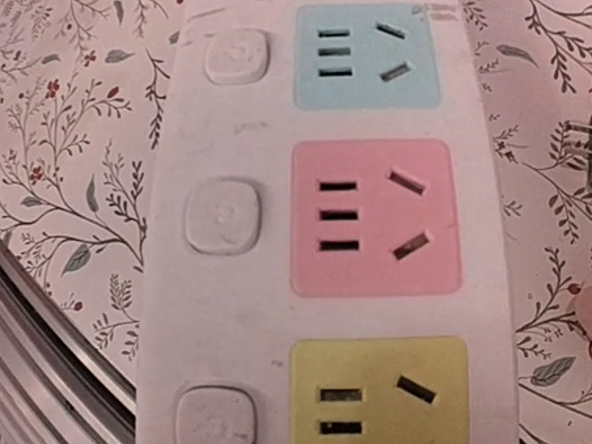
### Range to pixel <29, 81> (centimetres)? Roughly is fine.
36 centimetres

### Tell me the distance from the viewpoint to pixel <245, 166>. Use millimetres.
97 millimetres

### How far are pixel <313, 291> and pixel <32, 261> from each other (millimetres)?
306 millimetres

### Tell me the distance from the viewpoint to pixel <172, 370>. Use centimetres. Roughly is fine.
8 centimetres

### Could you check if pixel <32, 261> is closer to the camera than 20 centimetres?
no

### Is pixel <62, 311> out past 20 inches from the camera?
no

